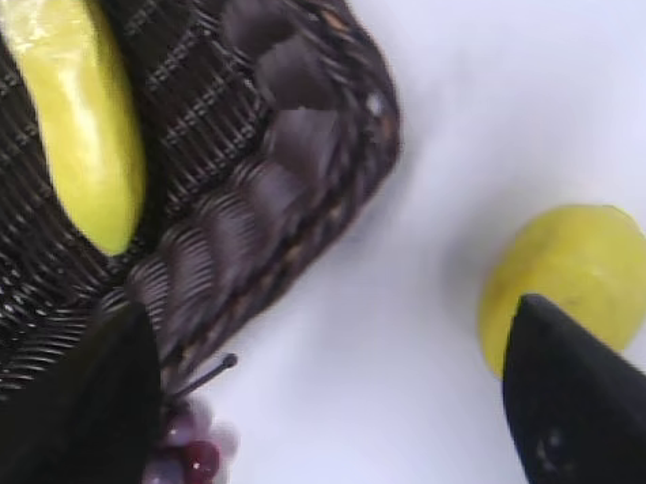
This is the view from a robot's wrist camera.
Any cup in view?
nope

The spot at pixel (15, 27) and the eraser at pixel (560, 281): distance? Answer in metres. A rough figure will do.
The camera can't see the eraser from here.

